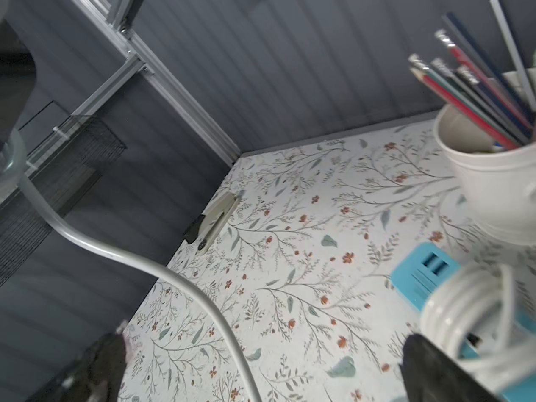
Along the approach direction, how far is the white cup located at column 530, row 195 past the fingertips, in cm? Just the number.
12.6
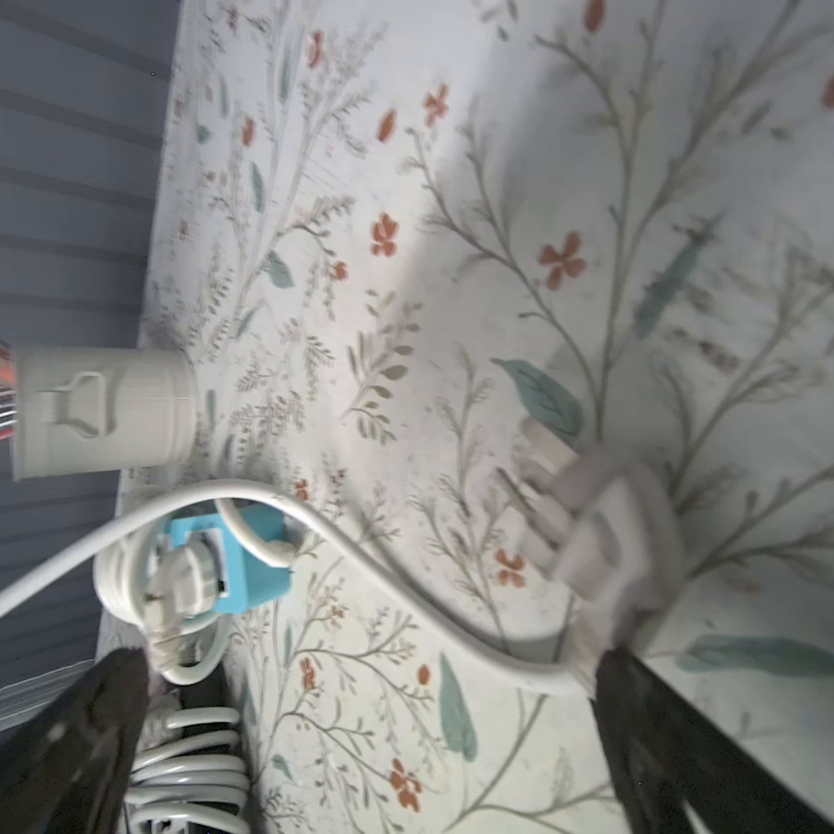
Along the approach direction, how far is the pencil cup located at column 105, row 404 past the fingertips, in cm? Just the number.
22.4
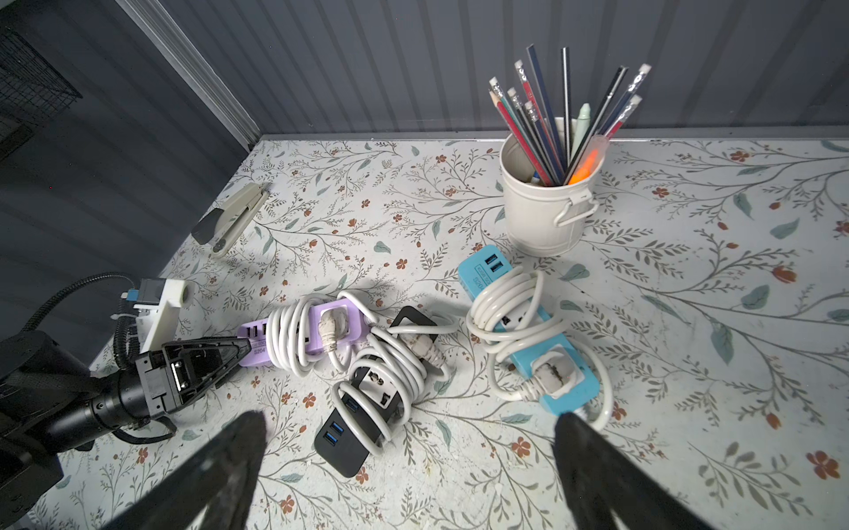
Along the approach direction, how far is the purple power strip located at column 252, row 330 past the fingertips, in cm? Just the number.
23.1
